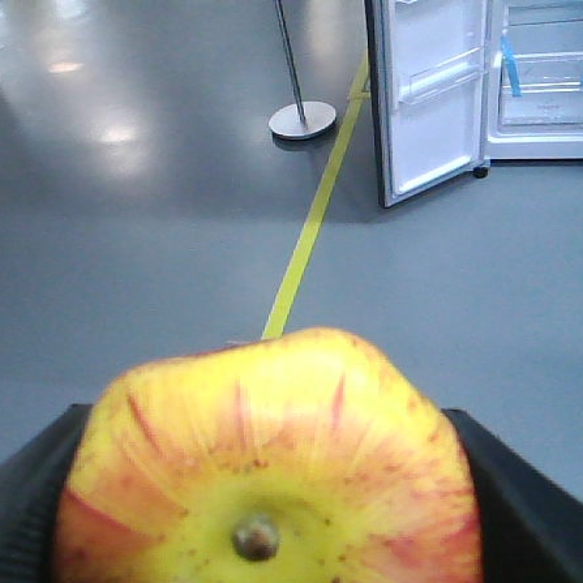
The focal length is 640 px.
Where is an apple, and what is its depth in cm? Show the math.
Location: (277, 483)
Endpoints: (68, 477), (470, 477)
Size in the image = 470 - 68 = 402 px
Real size: about 5.9 cm
Distance from the camera = focal length * real size / size in the image = 640 * 5.9 / 402 = 9.4 cm
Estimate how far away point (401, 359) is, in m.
1.624
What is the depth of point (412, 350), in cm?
164.4
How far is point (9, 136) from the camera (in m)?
3.052
